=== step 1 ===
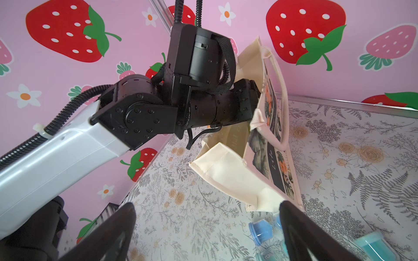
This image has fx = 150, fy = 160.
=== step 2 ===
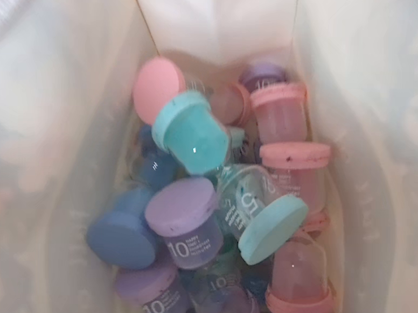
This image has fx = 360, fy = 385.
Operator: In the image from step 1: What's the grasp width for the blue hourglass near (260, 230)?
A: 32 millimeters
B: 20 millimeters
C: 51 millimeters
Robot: C
